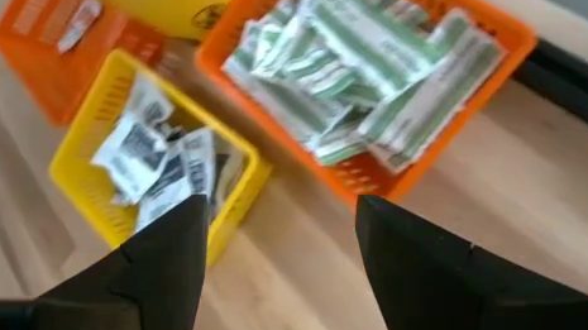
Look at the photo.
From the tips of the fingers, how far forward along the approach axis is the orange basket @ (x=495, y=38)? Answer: ~101 mm.
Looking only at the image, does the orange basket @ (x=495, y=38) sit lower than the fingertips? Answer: No.
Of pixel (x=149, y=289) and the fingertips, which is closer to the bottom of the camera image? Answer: Pixel (x=149, y=289).
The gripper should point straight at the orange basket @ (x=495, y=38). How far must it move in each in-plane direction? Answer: 106 mm to the right / 33 mm up.
